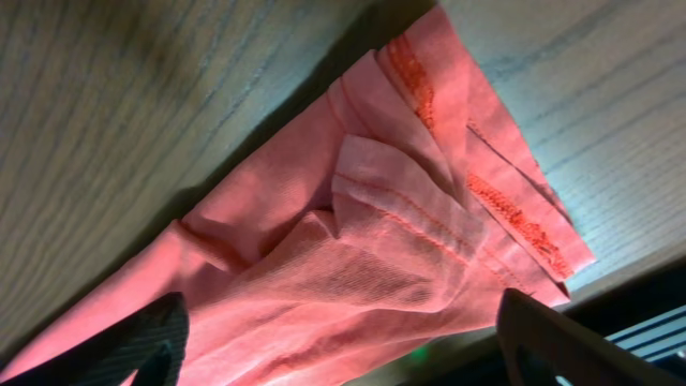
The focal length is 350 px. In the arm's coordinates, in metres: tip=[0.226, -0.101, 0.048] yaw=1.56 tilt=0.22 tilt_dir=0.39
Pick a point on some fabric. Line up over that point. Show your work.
Fabric: at (348, 253)
Where the gripper would land: (332, 245)
Error right in the image ≈ 0.005 m
Error up in the image ≈ -0.004 m
Image right, in the arm's axes = (cos(yaw), sin(yaw)) = (cos(1.56), sin(1.56)) = (0.011, 1.000)
Image up, in the arm's axes = (-sin(yaw), cos(yaw)) = (-1.000, 0.011)
Move = error right × image right + error up × image up = 0.005 × (0.011, 1.000) + (-0.004) × (-1.000, 0.011) = (0.004, 0.005) m
New position = tip + move = (0.226, -0.101) + (0.004, 0.005) = (0.230, -0.096) m
Length of the move = √(0.004² + 0.005²) = 0.006 m
Lined up already (within 0.02 m)? 0.006 < 0.02, so yes
